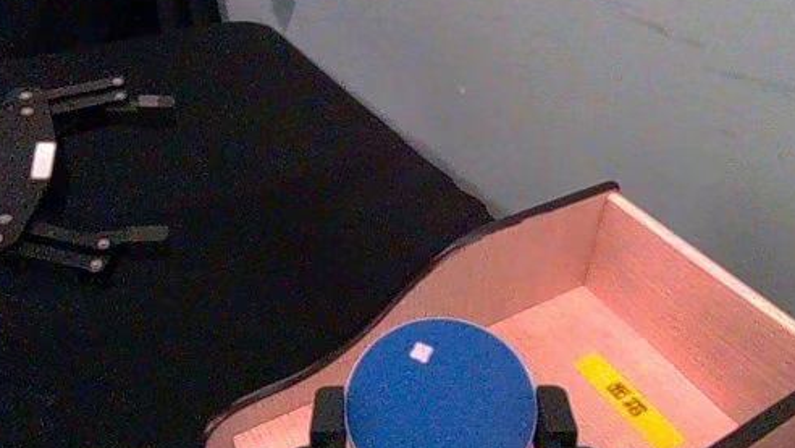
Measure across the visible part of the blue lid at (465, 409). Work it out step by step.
Real size ~ 4.5 cm
Edges: (346, 409), (535, 409)
Size in the image = 535 - 346 = 189 px
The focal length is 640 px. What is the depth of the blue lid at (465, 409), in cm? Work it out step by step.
Depth = focal length * real size / size in the image = 640 * 4.5 / 189 = 15.2 cm
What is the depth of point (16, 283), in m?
0.417
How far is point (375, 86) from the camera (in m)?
0.600
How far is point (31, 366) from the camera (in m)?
0.363
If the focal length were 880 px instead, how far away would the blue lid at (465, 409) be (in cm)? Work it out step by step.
Depth = focal length * real size / size in the image = 880 * 4.5 / 189 = 21.0 cm
